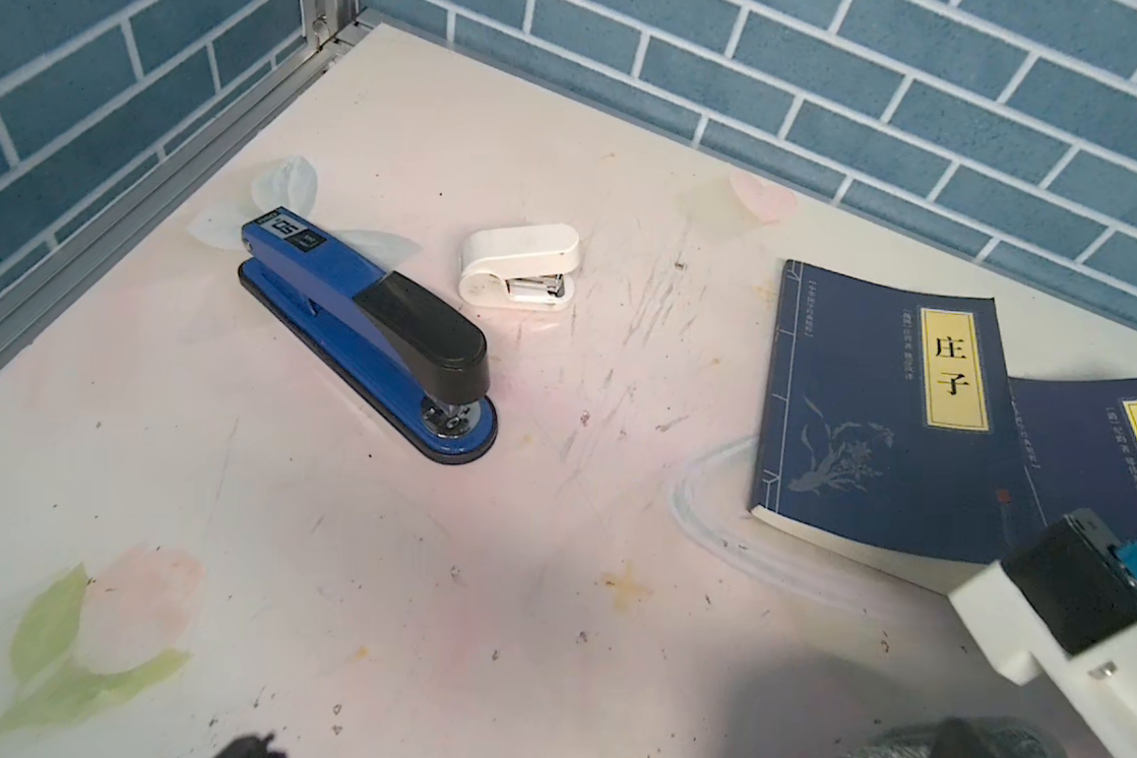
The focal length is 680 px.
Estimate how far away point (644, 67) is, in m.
0.52
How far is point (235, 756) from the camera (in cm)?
8.7
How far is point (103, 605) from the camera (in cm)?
25.5
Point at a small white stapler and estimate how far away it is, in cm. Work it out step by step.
Location: (518, 267)
Opposite edges: (460, 267), (579, 267)
Size in pixels = 579 - 460 = 119 px
Real size ≈ 6.2 cm
Distance from the camera = focal length * real size / size in pixels = 680 * 6.2 / 119 = 35.4 cm
